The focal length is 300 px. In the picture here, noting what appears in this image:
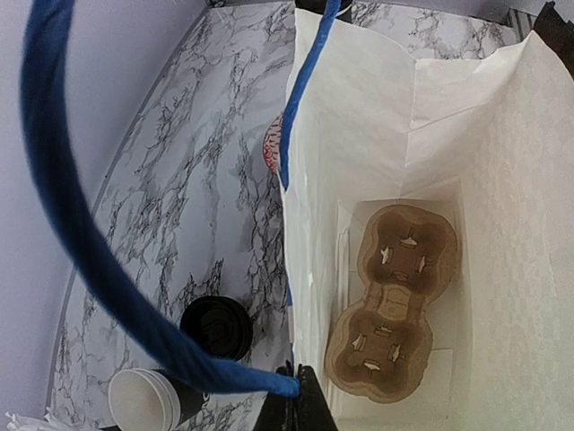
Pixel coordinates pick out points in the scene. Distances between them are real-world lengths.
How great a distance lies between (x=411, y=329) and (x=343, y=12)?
434 mm

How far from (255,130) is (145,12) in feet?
1.351

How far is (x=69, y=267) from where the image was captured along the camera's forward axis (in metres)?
0.500

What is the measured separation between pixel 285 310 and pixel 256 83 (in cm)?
37.5

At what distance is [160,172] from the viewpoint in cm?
49.2

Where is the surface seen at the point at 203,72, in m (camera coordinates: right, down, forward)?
(-0.180, -0.300, 0.542)

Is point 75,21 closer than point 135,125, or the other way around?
point 75,21

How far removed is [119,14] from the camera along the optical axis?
445mm

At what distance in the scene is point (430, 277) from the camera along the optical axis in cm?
28.9

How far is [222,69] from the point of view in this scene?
0.528 m

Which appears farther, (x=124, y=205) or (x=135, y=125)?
(x=135, y=125)

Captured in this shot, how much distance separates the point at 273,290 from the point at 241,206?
0.128 meters

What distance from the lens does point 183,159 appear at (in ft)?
1.595

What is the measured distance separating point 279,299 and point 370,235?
0.146m

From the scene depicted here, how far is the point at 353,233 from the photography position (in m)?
0.343

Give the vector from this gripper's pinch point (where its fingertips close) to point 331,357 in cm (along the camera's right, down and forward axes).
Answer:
(3.9, 8.6, 19.4)

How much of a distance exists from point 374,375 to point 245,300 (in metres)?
0.193

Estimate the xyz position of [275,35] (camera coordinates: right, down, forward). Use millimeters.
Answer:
(-33, -366, 520)

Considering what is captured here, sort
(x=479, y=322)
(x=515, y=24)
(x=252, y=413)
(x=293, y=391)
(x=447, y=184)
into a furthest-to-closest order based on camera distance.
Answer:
(x=515, y=24), (x=252, y=413), (x=447, y=184), (x=479, y=322), (x=293, y=391)

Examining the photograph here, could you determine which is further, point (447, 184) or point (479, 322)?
point (447, 184)

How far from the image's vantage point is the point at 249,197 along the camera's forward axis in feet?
1.410

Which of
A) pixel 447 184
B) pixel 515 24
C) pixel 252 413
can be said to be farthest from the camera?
pixel 515 24

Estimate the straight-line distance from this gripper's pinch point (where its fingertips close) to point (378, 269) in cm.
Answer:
23.2

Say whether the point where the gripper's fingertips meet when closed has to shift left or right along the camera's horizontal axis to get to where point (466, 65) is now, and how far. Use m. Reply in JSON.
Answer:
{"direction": "right", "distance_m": 0.114}

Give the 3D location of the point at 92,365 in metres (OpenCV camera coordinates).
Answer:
(-0.365, 0.263, 0.428)

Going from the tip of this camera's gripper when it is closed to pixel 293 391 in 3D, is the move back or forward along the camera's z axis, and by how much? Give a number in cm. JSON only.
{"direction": "back", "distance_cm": 1.8}

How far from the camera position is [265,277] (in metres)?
0.392
